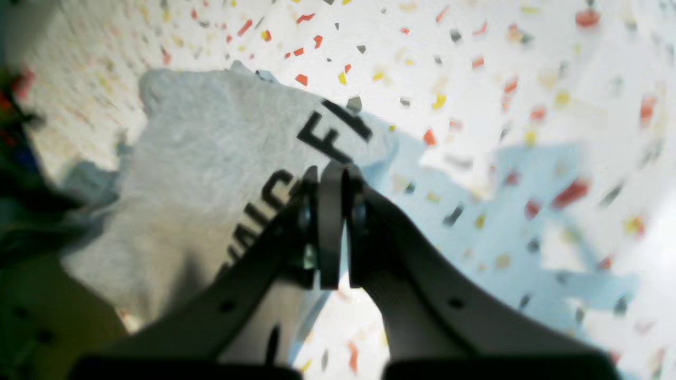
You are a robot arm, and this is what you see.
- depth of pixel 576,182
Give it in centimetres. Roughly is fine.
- Its depth is about 17 centimetres.
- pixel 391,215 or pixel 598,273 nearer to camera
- Pixel 391,215 is closer to the camera.
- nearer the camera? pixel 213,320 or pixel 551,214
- Pixel 213,320, it seems.
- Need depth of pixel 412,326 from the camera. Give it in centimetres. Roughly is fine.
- Roughly 6 centimetres from the viewpoint.
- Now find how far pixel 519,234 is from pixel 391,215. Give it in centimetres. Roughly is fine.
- Just about 13 centimetres.
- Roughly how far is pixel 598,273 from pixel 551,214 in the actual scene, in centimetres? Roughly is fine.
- The distance is about 4 centimetres.
